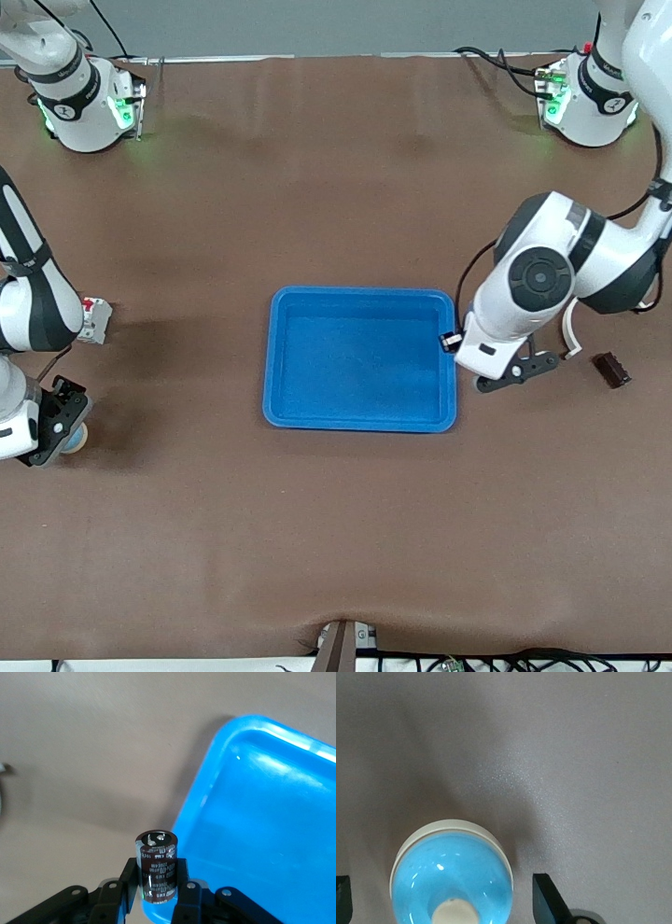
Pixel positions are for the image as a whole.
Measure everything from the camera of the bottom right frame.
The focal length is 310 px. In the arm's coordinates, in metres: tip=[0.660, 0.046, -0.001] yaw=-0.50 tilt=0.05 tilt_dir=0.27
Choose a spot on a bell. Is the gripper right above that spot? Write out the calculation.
Bell: at (443, 881)
Spot straight below the gripper: (441, 879)
Error right in the picture ≈ 0.001 m
Error up in the picture ≈ 0.014 m
Picture right, in the arm's axes = (cos(yaw), sin(yaw)) = (cos(-0.50), sin(-0.50)) = (0.878, -0.479)
Picture up, in the arm's axes = (-sin(yaw), cos(yaw)) = (0.479, 0.878)
Move = error right × picture right + error up × picture up = 0.001 × (0.878, -0.479) + 0.014 × (0.479, 0.878) = (0.008, 0.012) m
Target = tip + move = (0.660, 0.046) + (0.008, 0.012) = (0.668, 0.058) m
Length of the move = √(0.008² + 0.012²) = 0.014 m
Lined up (within 0.02 m)? 0.014 < 0.02, so yes
